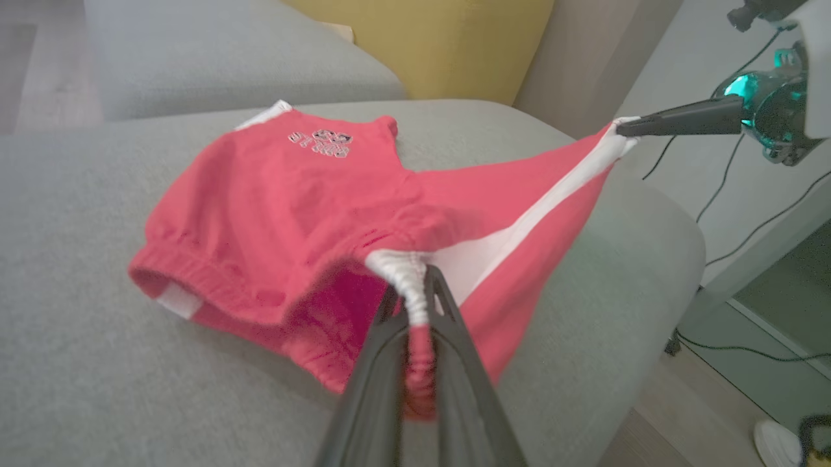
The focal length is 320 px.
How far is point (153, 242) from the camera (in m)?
0.156
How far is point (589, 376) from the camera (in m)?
0.231
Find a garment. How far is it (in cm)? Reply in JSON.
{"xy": [295, 221], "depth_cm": 21.3}
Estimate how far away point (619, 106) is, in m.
0.931
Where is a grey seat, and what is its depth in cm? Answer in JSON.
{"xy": [195, 56], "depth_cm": 51.2}
